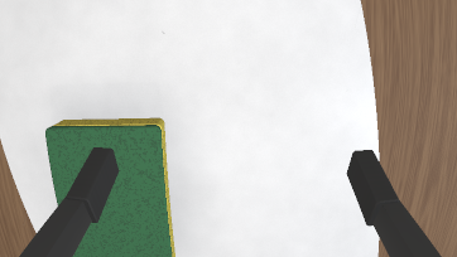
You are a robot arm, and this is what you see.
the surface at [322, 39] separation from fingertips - 127 mm
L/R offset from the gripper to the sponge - 63 mm left
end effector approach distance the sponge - 31 mm
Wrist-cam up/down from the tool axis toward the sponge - Down
